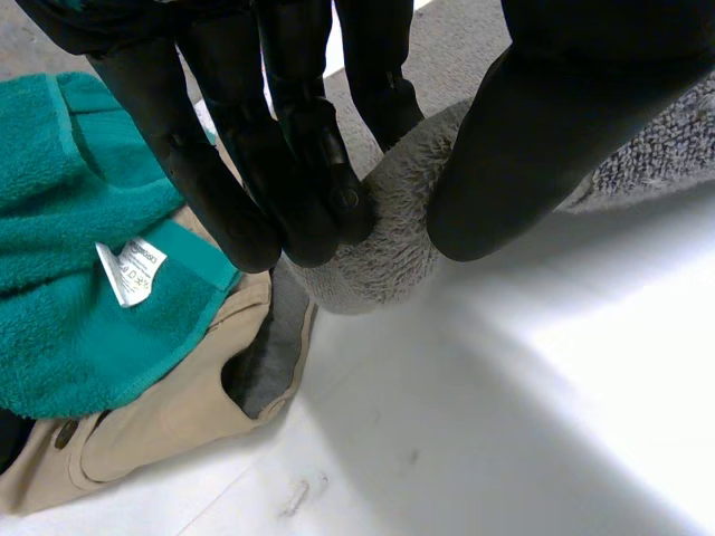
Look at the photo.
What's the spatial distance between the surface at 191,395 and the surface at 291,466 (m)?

0.053 m.

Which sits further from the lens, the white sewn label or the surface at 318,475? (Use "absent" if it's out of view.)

The white sewn label.

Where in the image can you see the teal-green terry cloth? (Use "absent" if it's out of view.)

56,280

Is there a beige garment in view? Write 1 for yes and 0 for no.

1

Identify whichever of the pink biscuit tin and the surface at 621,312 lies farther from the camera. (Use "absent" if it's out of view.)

absent

